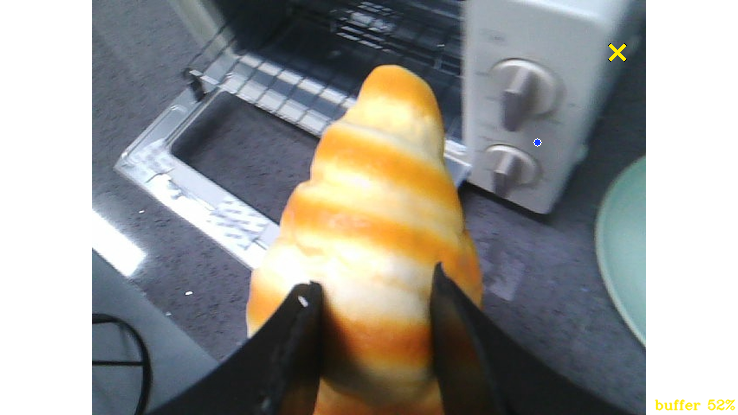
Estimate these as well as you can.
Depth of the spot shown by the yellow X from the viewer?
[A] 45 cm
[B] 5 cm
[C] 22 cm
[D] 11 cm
[C] 22 cm

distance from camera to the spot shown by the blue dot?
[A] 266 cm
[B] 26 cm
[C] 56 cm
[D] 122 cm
[B] 26 cm

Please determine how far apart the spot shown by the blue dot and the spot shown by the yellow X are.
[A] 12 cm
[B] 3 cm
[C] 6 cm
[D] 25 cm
[C] 6 cm

